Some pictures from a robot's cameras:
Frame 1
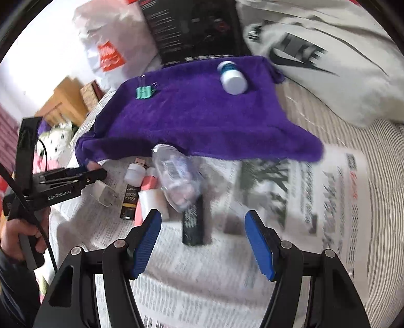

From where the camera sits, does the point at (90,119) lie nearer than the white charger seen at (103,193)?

No.

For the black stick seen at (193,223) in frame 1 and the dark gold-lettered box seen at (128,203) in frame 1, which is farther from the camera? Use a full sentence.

Of the black stick seen at (193,223) in frame 1 and the dark gold-lettered box seen at (128,203) in frame 1, the more distant from the viewpoint is the dark gold-lettered box.

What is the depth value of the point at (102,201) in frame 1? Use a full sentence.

The point at (102,201) in frame 1 sits 180 millimetres from the camera.

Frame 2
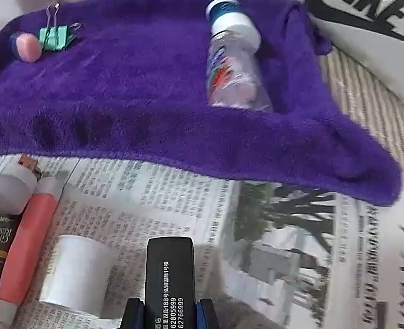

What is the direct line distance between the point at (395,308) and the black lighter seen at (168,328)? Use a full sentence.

Going straight from the point at (395,308) to the black lighter seen at (168,328) covers 118 millimetres.

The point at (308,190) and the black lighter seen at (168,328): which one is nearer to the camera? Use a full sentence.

The nearer to the camera, of the point at (308,190) and the black lighter seen at (168,328), is the black lighter seen at (168,328).

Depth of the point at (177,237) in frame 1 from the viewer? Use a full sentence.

Measured from the camera, the point at (177,237) in frame 1 is 152 millimetres away.

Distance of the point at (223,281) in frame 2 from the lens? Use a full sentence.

The point at (223,281) in frame 2 is at a depth of 132 millimetres.

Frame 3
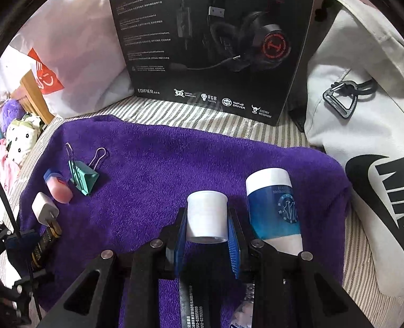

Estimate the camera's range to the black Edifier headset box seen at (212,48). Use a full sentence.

The estimated depth of the black Edifier headset box seen at (212,48) from the camera is 133 millimetres.

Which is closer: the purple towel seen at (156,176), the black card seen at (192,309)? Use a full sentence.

Weighing the purple towel seen at (156,176) against the black card seen at (192,309) for camera distance, the nearer is the black card.

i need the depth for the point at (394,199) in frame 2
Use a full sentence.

The distance from the camera to the point at (394,199) in frame 2 is 154 millimetres.

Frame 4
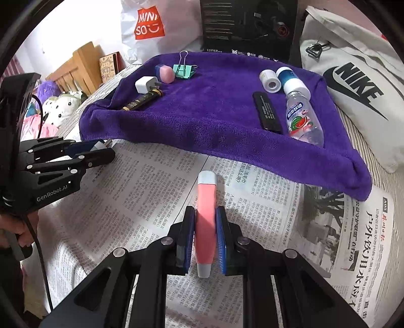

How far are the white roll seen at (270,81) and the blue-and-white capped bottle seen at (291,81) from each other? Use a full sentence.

The 3D distance between the white roll seen at (270,81) and the blue-and-white capped bottle seen at (291,81) comes to 31 millimetres.

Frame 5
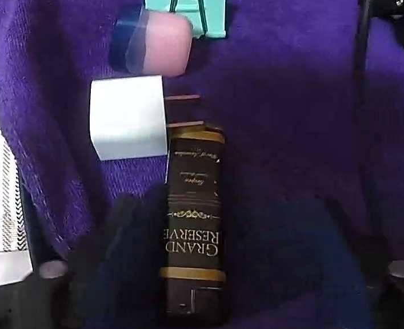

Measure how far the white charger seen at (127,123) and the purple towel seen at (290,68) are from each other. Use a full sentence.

A straight line from the white charger seen at (127,123) to the purple towel seen at (290,68) would be 93 millimetres long.

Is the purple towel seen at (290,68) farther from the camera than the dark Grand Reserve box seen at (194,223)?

Yes.

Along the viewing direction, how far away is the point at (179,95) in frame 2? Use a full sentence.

The z-distance from the camera to the point at (179,95) in frame 2 is 214 millimetres.

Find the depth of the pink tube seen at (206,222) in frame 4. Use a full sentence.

The pink tube seen at (206,222) in frame 4 has a depth from the camera of 113 millimetres.

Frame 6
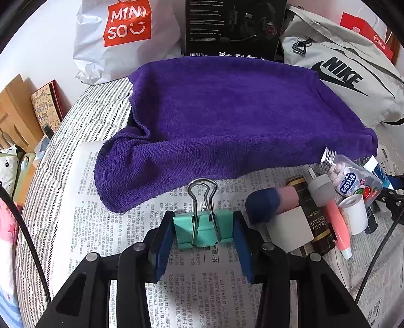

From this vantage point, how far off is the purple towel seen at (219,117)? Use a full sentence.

The camera depth at the purple towel seen at (219,117) is 188 millimetres.

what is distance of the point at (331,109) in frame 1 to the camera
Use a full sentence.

The point at (331,109) in frame 1 appears at a camera distance of 185 millimetres.

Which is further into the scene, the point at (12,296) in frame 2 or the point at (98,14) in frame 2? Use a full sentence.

Between the point at (12,296) in frame 2 and the point at (98,14) in frame 2, the one lying at greater depth is the point at (98,14) in frame 2.

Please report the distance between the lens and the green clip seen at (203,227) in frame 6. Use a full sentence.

Looking through the camera, the green clip seen at (203,227) in frame 6 is about 104 millimetres away.

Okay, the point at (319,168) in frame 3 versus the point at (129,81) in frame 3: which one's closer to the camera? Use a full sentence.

Weighing the point at (319,168) in frame 3 against the point at (129,81) in frame 3 for camera distance, the nearer is the point at (319,168) in frame 3.

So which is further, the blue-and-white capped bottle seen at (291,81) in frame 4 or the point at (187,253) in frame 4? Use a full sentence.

Between the blue-and-white capped bottle seen at (291,81) in frame 4 and the point at (187,253) in frame 4, the one lying at greater depth is the blue-and-white capped bottle seen at (291,81) in frame 4.

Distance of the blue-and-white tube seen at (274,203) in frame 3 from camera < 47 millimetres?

No.

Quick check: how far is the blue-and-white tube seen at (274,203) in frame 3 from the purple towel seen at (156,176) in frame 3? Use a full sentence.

The actual distance between the blue-and-white tube seen at (274,203) in frame 3 and the purple towel seen at (156,176) in frame 3 is close to 103 millimetres.

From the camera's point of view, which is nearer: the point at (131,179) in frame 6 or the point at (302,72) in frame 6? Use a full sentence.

Comparing the point at (131,179) in frame 6 with the point at (302,72) in frame 6, the nearer to the camera is the point at (131,179) in frame 6.

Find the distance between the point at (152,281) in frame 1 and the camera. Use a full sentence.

By my estimate, the point at (152,281) in frame 1 is 116 millimetres from the camera.

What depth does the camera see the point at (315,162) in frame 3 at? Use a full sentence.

Measured from the camera, the point at (315,162) in frame 3 is 109 millimetres away.

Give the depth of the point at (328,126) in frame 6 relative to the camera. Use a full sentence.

The distance between the camera and the point at (328,126) in frame 6 comes out to 193 millimetres.

